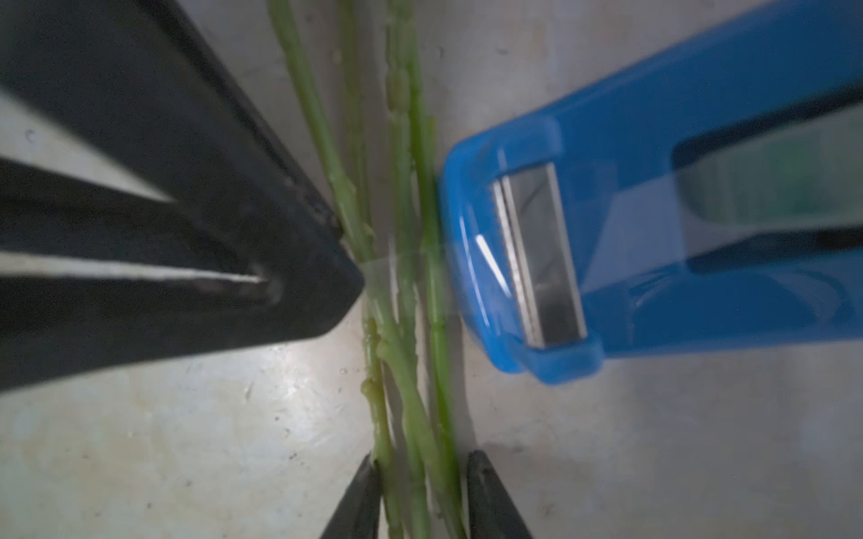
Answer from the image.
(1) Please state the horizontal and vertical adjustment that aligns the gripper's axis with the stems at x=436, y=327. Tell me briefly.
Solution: The gripper should go 0.2 cm right and 3.9 cm up.
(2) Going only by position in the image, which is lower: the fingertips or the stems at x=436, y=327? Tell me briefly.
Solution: In the image, the fingertips appear lower than the stems at x=436, y=327.
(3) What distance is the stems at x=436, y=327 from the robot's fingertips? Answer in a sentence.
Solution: The stems at x=436, y=327 is located 4.0 cm from the end effector's fingertips.
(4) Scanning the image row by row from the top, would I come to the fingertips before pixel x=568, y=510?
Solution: Yes.
